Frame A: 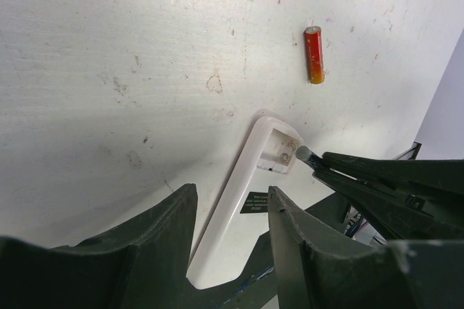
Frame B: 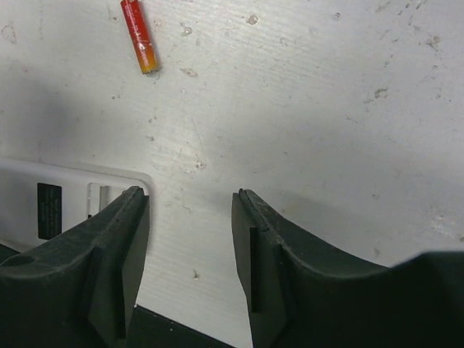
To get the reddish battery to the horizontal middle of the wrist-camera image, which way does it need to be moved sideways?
right
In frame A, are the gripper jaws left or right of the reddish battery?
left
